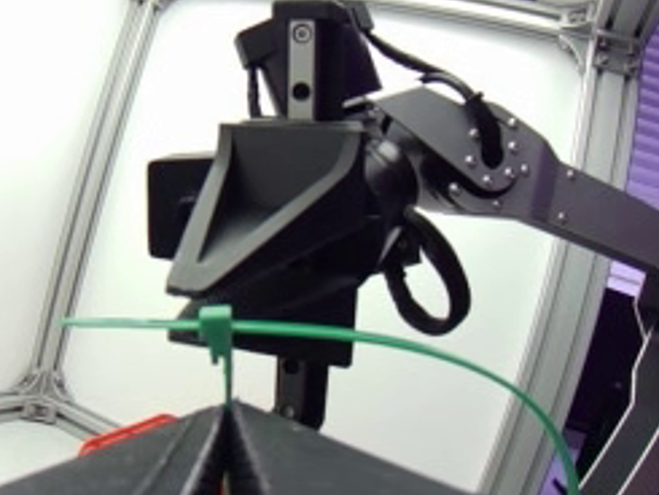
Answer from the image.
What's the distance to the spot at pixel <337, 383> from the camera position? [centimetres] Approx. 82.3 centimetres.
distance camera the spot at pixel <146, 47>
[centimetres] Approx. 94.0 centimetres.
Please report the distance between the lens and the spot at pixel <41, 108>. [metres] Approx. 0.803 metres.
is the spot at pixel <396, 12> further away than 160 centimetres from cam Nope.
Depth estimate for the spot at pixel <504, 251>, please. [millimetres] Approx. 789 millimetres.
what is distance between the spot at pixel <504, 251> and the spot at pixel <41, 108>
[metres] Approx. 0.681 metres.
